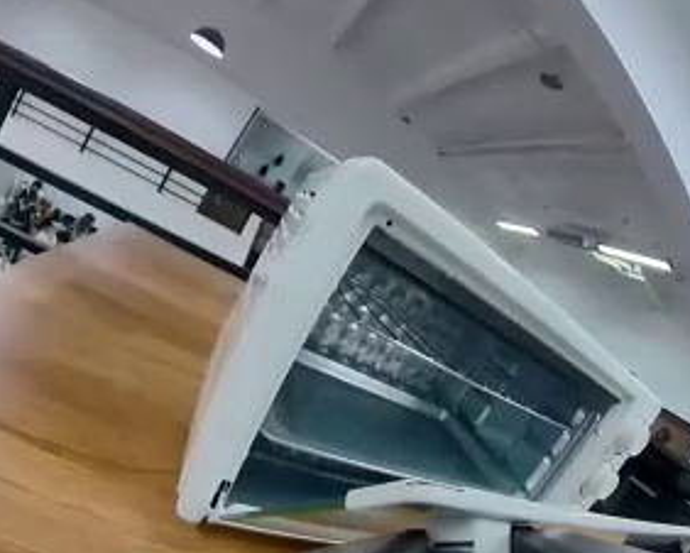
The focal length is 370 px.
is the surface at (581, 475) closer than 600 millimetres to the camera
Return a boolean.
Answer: True
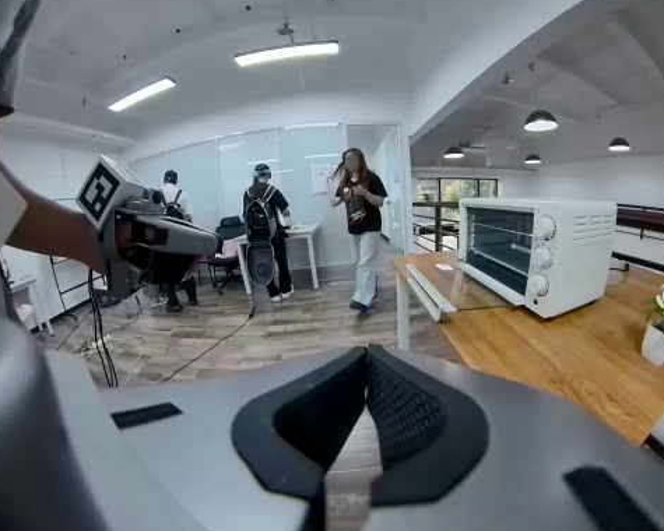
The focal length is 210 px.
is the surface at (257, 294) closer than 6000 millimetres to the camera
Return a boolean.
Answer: True
